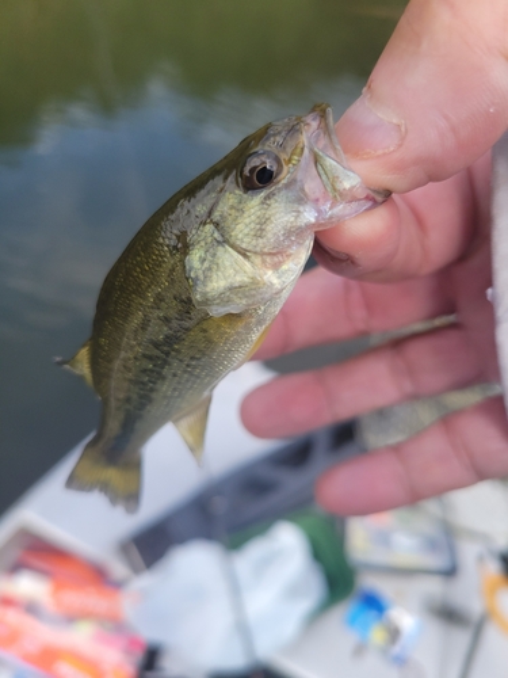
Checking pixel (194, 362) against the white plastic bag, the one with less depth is pixel (194, 362).
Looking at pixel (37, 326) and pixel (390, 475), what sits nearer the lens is pixel (390, 475).
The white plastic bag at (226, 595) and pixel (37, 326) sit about 36.8 centimetres from each other.
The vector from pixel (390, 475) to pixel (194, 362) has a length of 23.4 centimetres.
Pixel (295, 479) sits 72.1 centimetres from the camera.
